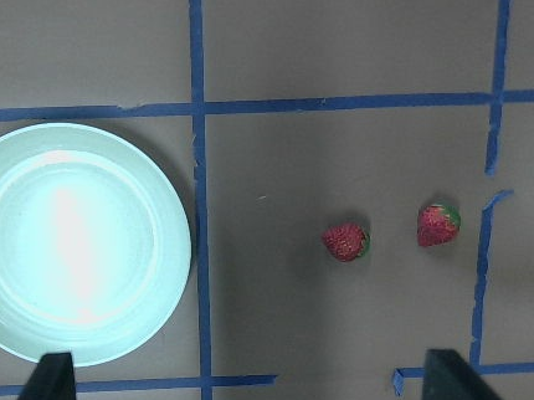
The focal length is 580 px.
1. gap between jaw tips and the red strawberry at (347, 241)? Round it. Say it as you would aloud.
thirty-one centimetres
